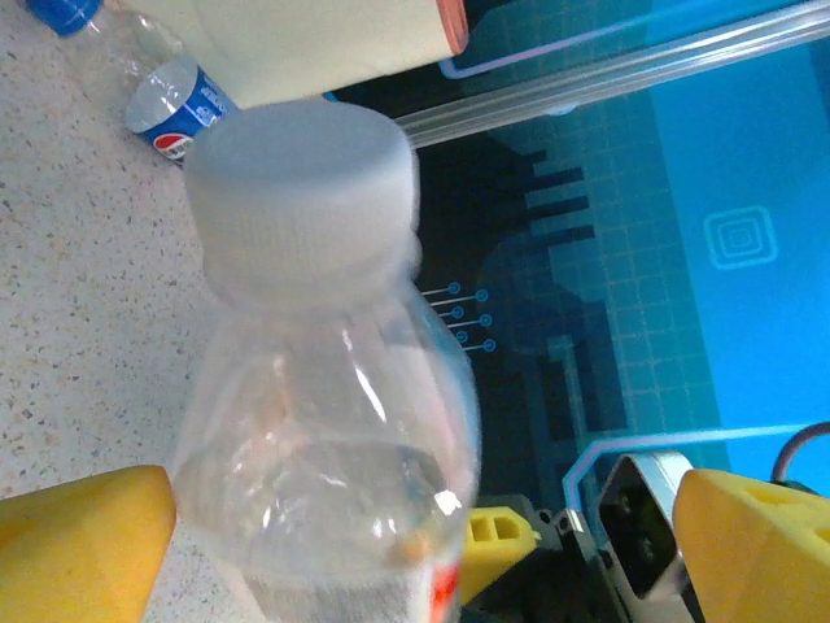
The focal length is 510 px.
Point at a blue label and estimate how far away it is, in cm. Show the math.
Location: (171, 136)
Edge pixels: (157, 149), (218, 88)
Span in the image = sqrt((218 - 157)^2 + (149 - 88)^2) = 86 px
True span ≈ 5.2 cm
Depth = focal length * true span / span in the image = 510 * 5.2 / 86 = 30.8 cm
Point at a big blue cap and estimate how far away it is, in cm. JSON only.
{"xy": [65, 20], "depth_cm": 24.8}
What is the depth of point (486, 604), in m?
0.23
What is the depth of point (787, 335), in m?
0.62
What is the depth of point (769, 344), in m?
0.62
